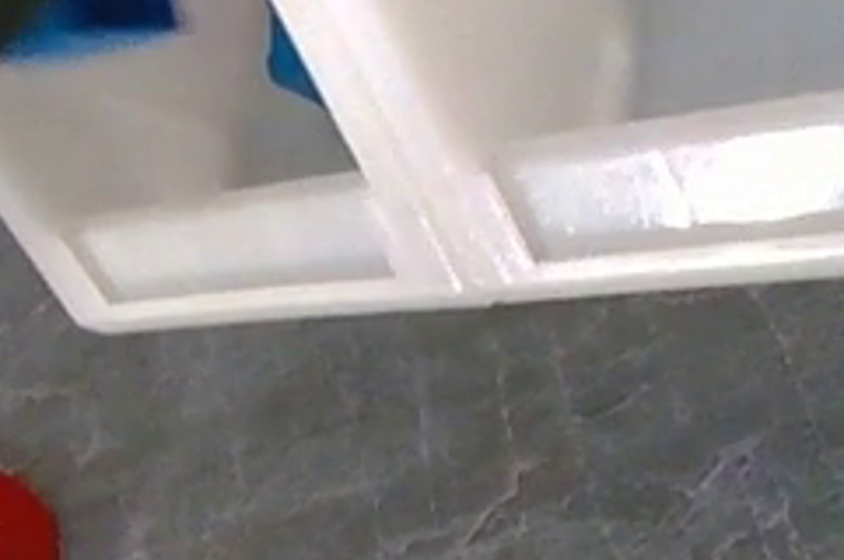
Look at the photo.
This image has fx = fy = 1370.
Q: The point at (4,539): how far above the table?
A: 1.6 centimetres.
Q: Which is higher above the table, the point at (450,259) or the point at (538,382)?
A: The point at (450,259).
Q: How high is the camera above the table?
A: 20.6 centimetres.
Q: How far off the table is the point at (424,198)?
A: 4.6 centimetres.
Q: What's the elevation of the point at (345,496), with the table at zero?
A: 0.0 centimetres.
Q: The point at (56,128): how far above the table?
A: 5.1 centimetres.
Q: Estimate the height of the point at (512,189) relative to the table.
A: 4.4 centimetres.
